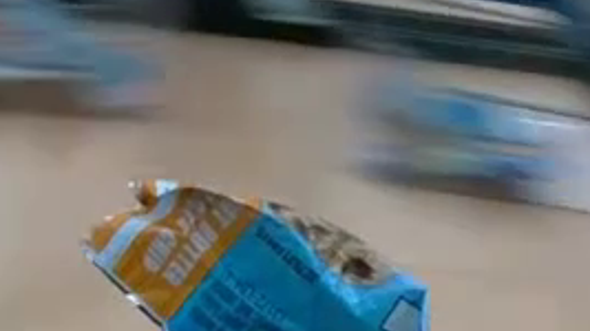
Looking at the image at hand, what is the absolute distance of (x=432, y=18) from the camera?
0.750 meters

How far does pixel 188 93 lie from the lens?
602 mm

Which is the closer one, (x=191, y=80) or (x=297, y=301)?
(x=297, y=301)

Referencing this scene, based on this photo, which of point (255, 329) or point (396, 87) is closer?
point (255, 329)

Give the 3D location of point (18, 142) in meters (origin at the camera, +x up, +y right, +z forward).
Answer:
(0.014, -0.188, 0.511)

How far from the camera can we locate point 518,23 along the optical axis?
2.559ft

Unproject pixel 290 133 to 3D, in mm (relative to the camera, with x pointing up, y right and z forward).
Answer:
(24, -2, 574)

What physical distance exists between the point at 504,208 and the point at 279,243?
449 mm

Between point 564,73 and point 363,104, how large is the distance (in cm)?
25.7

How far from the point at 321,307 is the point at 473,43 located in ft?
2.248

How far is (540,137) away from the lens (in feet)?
1.824

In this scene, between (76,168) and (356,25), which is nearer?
(76,168)

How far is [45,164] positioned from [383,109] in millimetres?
279

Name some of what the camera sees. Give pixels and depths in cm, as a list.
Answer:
- granola bar (261,310): 10.9 cm

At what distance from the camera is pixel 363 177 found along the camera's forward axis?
537mm

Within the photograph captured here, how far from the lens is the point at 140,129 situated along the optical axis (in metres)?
0.546

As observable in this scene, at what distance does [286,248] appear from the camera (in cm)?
11.2

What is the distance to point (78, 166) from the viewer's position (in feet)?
1.636
